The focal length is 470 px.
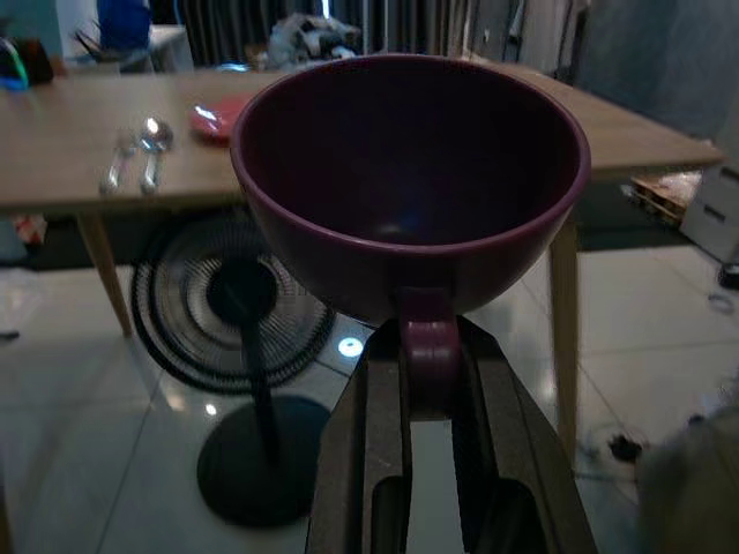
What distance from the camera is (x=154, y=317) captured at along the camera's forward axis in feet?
2.447

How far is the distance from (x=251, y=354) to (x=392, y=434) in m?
0.740

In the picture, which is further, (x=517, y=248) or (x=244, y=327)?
(x=244, y=327)

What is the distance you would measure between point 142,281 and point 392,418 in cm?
75.0

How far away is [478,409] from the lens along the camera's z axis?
7.6 cm

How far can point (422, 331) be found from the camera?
0.292ft

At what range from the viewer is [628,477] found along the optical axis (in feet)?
3.163

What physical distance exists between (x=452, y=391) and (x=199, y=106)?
2.327ft

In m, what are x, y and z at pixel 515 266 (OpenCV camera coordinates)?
(0.031, -0.001, 0.100)

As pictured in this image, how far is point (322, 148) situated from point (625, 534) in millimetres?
1027

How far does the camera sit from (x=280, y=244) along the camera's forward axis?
0.103 meters

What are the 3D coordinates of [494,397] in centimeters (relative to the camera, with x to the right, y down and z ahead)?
(2.1, 2.0, 7.7)

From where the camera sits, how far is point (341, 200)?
6.22 inches

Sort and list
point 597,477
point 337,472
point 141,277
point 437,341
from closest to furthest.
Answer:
point 337,472 → point 437,341 → point 141,277 → point 597,477

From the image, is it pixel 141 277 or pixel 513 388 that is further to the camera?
pixel 141 277

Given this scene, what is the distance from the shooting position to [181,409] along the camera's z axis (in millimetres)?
1130

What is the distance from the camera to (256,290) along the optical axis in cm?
77.4

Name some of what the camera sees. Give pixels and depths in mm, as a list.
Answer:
- bowl [410,191]: 163 mm
